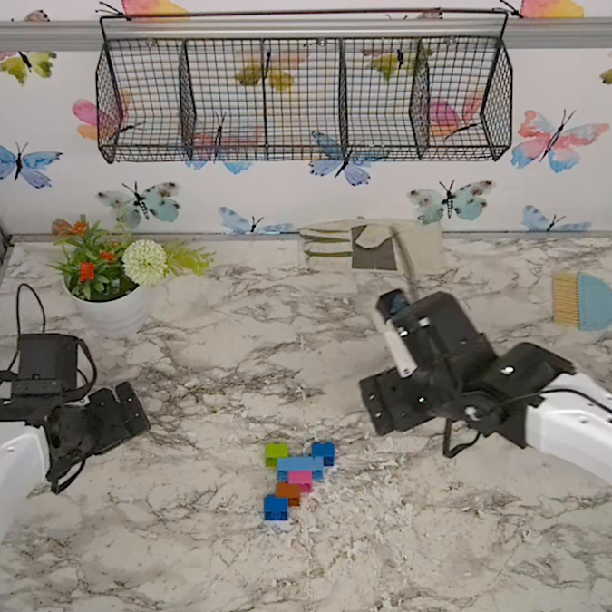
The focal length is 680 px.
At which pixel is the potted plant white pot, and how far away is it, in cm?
(109, 275), 99.3 cm
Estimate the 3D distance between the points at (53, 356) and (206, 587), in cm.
36.4
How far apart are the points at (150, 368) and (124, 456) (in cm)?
15.2
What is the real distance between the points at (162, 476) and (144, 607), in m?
0.172
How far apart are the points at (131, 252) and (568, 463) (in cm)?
65.6
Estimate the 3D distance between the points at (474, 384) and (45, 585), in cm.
60.3
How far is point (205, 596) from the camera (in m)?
0.848
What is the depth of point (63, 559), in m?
0.876
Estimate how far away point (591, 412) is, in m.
0.537
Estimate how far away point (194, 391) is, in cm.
103.1
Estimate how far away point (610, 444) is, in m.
0.518
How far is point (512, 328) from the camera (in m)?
1.108
